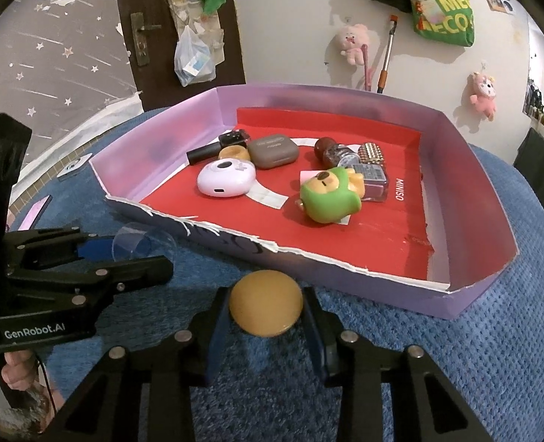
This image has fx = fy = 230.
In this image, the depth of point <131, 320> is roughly 0.124 m.
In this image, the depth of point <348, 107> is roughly 0.249 m.
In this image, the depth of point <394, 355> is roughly 0.066 m.
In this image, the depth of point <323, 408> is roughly 0.083 m.
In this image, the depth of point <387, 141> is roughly 0.248 m.
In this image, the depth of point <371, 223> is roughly 0.165 m.
